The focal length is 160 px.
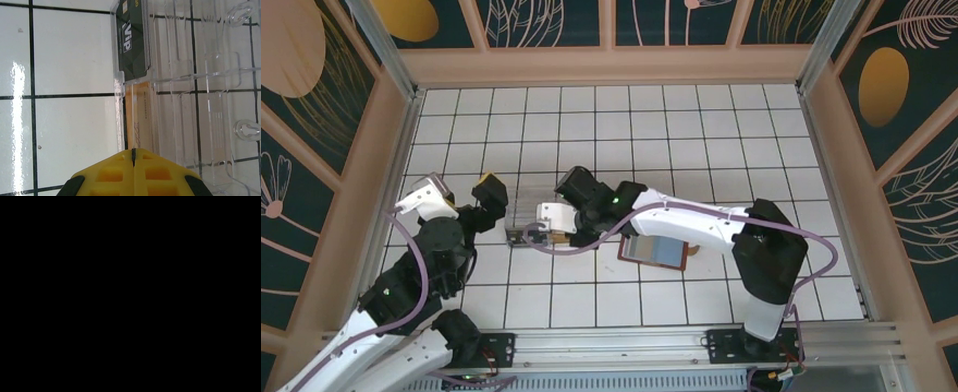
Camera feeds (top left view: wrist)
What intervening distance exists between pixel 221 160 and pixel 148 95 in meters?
0.16

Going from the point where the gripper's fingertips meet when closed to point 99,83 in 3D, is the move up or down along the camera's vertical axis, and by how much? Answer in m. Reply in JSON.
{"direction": "up", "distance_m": 0.053}

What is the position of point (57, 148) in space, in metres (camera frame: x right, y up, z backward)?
(-0.079, -0.053, -0.176)

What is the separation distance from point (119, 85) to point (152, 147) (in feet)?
0.28

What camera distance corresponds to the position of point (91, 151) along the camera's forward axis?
18.4 cm

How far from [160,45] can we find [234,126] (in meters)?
0.16

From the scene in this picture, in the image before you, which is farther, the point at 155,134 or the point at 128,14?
the point at 128,14

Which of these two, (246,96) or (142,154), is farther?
(246,96)

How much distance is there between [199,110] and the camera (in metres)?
0.22

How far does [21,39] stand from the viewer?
17.2 cm

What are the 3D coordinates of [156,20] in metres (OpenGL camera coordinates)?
(0.034, 0.102, -0.207)

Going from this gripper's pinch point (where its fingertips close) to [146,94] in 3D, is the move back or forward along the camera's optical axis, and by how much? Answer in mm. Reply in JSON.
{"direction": "forward", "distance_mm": 51}

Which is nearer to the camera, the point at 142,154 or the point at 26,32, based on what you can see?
the point at 142,154

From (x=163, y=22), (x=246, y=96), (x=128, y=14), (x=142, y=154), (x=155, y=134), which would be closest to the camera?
(x=142, y=154)

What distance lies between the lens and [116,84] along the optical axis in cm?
19.2

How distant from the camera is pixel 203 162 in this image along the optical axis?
0.21 meters

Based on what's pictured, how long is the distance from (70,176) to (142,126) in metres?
0.10

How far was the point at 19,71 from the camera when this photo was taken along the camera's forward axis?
0.17 meters

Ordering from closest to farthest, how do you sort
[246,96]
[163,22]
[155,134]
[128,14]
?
[155,134] < [128,14] < [163,22] < [246,96]

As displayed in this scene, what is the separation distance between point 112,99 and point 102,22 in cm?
9.3

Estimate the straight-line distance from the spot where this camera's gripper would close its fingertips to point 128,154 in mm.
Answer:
12

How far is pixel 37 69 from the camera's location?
0.571ft

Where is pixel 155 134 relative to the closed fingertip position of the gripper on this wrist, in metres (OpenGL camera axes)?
(0.020, 0.004, -0.048)

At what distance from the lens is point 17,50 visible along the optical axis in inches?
6.71

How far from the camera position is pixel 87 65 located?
0.19 meters

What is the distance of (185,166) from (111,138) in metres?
0.10

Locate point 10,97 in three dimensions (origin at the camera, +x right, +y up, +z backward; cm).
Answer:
(-12.6, 0.3, -16.7)
